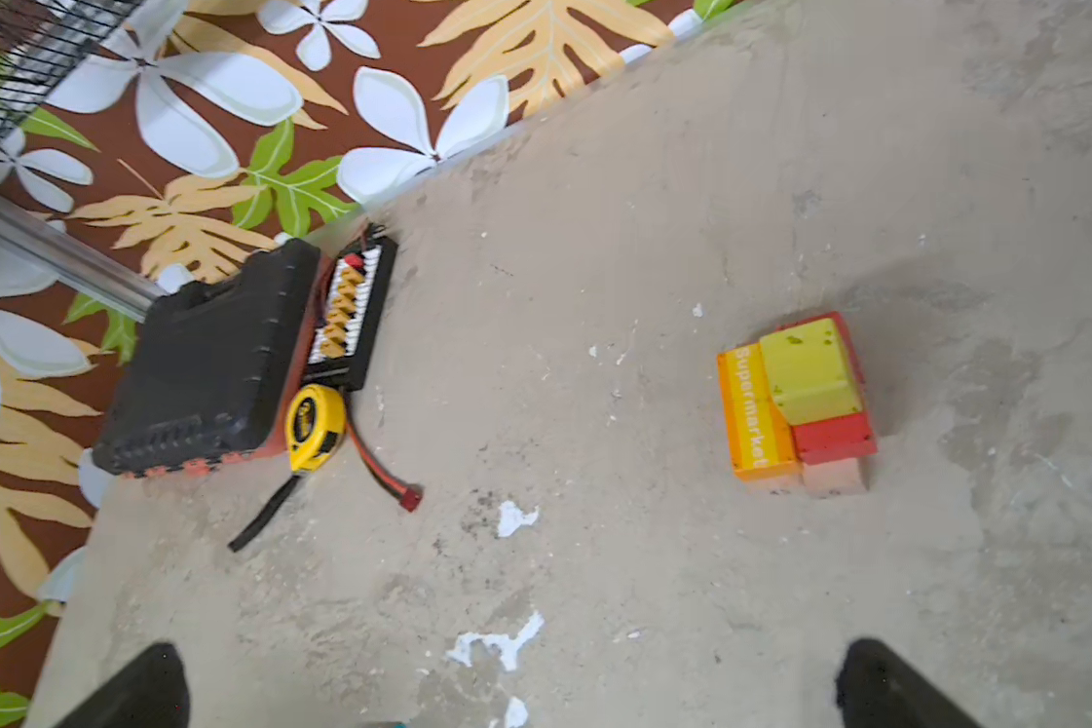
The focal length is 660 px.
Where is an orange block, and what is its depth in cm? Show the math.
Position in the image: (761, 440)
Endpoints: (739, 348), (768, 477)
Size in the image = √((768 − 739)² + (477 − 348)²) = 132 px
True size ≈ 5.9 cm
Distance = focal length × true size ÷ size in the image = 660 × 5.9 ÷ 132 = 29.5 cm
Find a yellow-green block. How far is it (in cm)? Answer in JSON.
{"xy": [807, 355], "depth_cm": 26.9}
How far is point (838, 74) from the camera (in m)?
0.41
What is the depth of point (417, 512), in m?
0.45
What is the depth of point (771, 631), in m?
0.30
